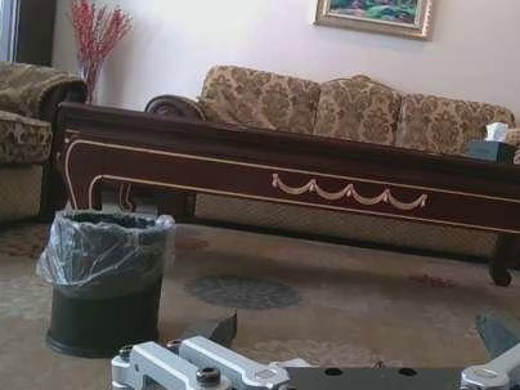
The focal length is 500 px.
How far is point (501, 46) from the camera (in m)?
3.429
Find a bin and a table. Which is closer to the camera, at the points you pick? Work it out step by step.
Bin: at (104, 282), depth ~ 95.8 cm
Table: at (340, 173), depth ~ 143.5 cm
Compare the depths: 95.8 < 143.5
Closer to the camera: bin
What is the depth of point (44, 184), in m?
2.064
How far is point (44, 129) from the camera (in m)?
1.895
